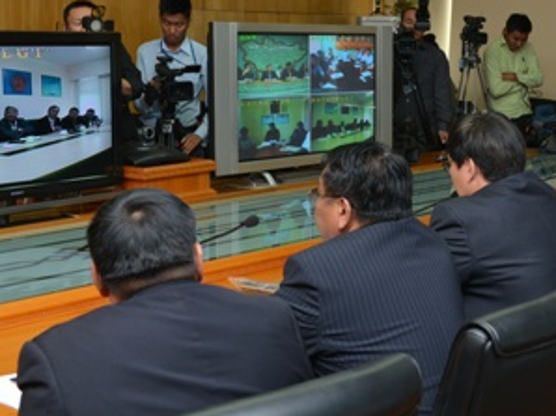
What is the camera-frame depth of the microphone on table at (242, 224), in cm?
340.7
